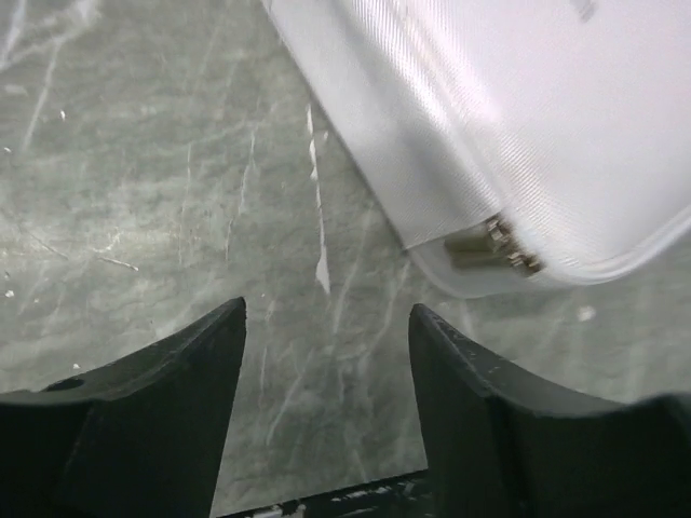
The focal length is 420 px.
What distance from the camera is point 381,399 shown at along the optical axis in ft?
0.762

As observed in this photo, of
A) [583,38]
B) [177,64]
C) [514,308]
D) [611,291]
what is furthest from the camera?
[611,291]

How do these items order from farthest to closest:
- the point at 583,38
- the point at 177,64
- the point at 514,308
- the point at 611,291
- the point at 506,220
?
1. the point at 611,291
2. the point at 514,308
3. the point at 177,64
4. the point at 583,38
5. the point at 506,220

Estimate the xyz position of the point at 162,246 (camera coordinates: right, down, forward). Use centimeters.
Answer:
(-9.1, -0.8, 21.2)

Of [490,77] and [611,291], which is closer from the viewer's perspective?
[490,77]

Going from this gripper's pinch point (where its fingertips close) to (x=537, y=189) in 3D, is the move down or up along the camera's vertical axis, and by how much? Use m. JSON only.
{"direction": "up", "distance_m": 0.046}

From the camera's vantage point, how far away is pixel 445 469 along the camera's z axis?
0.099 metres

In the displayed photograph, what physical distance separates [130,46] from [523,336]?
0.277 meters

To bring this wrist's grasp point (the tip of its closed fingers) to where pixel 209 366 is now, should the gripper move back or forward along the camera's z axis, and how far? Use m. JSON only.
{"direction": "back", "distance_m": 0.039}

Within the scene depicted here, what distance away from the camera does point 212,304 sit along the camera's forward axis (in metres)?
0.215

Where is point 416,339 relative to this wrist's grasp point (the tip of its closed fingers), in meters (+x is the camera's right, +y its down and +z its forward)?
(0.030, 0.008, -0.010)

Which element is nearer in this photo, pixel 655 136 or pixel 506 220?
pixel 506 220

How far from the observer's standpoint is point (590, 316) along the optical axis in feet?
0.904

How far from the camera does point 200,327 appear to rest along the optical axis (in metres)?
0.114

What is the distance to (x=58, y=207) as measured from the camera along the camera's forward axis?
20.2 centimetres

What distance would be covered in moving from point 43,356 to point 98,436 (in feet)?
0.552

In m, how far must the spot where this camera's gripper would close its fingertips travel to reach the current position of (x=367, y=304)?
0.090

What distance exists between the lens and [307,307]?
22.8 cm

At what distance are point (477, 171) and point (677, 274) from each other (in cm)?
23.9

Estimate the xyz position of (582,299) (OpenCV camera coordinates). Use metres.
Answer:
(0.157, 0.025, 0.275)

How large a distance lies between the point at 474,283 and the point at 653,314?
0.547 ft

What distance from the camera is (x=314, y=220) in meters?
0.234

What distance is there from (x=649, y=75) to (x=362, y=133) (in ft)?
0.438

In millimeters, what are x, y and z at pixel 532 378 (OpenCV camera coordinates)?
(38, 23, 84)

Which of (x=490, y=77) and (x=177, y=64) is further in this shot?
(x=177, y=64)

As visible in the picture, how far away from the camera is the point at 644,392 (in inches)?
11.00

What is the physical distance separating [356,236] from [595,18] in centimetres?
15.0
